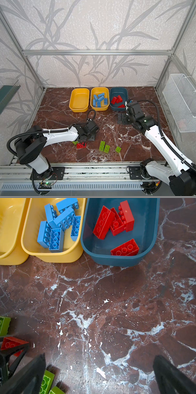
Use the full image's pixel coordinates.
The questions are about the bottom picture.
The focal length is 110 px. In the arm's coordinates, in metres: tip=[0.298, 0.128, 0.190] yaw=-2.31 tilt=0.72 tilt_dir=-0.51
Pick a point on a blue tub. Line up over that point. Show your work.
Blue tub: pixel (151, 223)
Spot straight below the gripper: (111, 336)
Offset right in the picture ~ 0.105 m
Offset up in the picture ~ 0.244 m
Picture right, in the arm's axes = (cos(yaw), sin(yaw)) = (cos(-2.31), sin(-2.31)) = (-0.674, -0.739)
Picture up, in the arm's axes = (-sin(yaw), cos(yaw)) = (0.739, -0.674)
Move = offset right * picture right + offset up * picture up = 0.105 * (-0.674, -0.739) + 0.244 * (0.739, -0.674) = (0.110, -0.242) m
Target = tip + move = (0.298, 0.128) + (0.110, -0.242) = (0.408, -0.114) m
Length of the move = sqrt(0.110**2 + (-0.242)**2) = 0.266 m
Lined up to begin with (within 0.02 m)? 0.266 >= 0.02, so no
